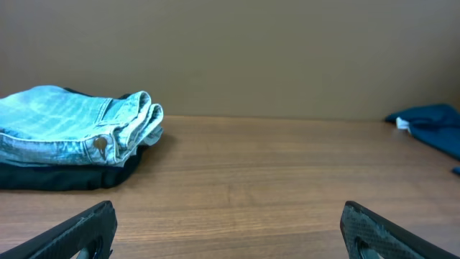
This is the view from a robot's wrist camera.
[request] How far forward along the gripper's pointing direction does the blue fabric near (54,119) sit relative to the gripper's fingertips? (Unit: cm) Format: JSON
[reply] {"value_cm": 30.4}
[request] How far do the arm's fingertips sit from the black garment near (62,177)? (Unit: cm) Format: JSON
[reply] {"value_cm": 33.7}
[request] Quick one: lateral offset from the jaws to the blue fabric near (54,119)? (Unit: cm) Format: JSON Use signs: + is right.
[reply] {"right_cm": -31.0}
